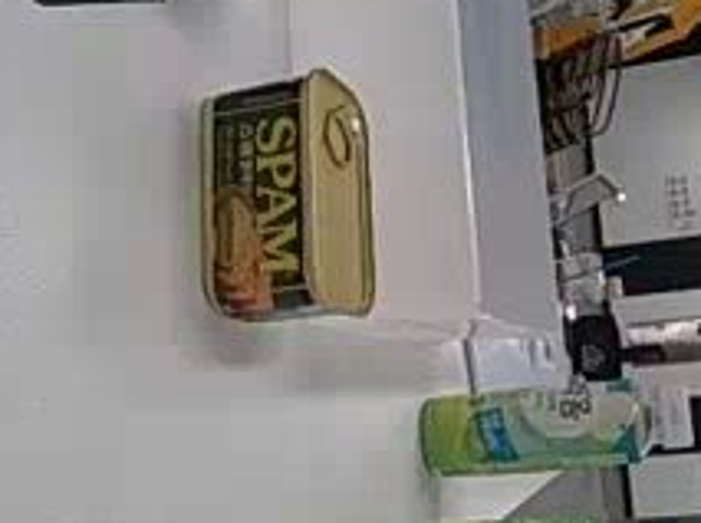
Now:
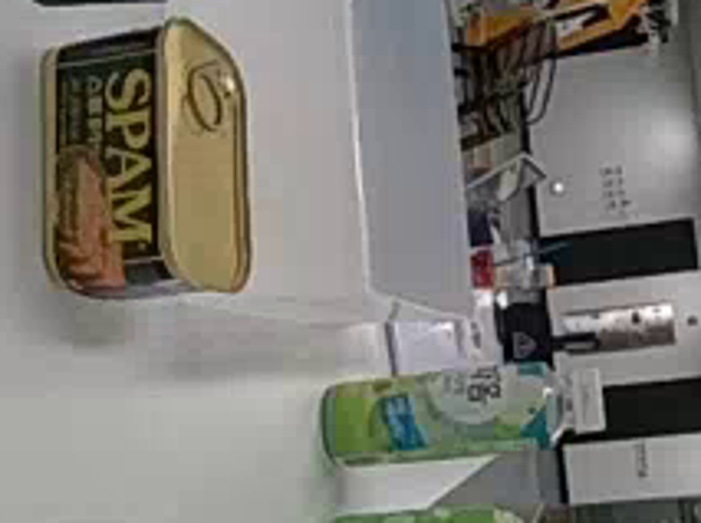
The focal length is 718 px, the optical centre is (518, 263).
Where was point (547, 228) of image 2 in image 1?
[610, 239]
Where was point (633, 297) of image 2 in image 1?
[699, 308]
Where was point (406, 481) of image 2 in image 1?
[496, 492]
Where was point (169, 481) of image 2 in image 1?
[299, 488]
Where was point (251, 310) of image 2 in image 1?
[364, 330]
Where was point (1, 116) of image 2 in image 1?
[171, 162]
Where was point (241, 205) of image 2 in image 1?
[366, 235]
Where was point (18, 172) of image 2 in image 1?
[183, 211]
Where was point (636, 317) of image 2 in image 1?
out of view
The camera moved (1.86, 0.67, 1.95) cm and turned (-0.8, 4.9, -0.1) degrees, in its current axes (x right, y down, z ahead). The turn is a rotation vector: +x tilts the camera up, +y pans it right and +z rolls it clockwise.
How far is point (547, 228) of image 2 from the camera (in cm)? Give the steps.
In image 1: (610, 239)
Lens distortion: small
Corrected for the turn = (610, 239) rotated by (0.8, -4.9, 0.1) degrees = (548, 229)
Shift in x = 548 - 547 = 1 px, too small to triangulate
Estimated depth: about 859.5 cm
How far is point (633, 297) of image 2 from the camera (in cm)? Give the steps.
In image 1: (699, 308)
Lens distortion: small
Corrected for the turn = (699, 308) rotated by (0.8, -4.9, 0.1) degrees = (635, 297)
Shift in x = 635 - 633 = 2 px, too small to triangulate
Estimated depth: about 869.7 cm
